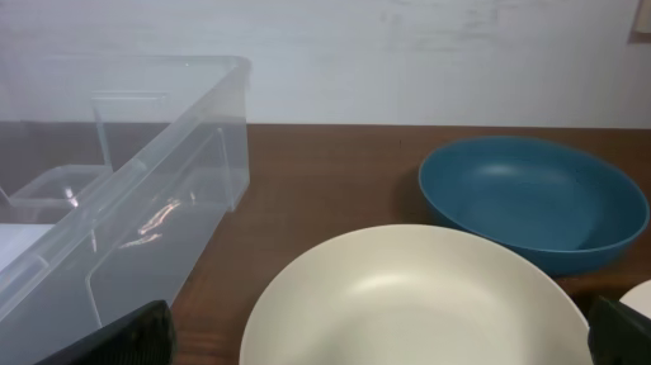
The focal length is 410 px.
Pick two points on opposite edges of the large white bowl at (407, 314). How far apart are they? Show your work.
Physical size ~ 19.5 cm
Edges: (251, 313), (580, 313)
Apparent size = 580 - 251 = 329 px
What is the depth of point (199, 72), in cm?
44.5
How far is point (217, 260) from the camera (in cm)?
36.4
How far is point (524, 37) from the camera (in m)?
0.553
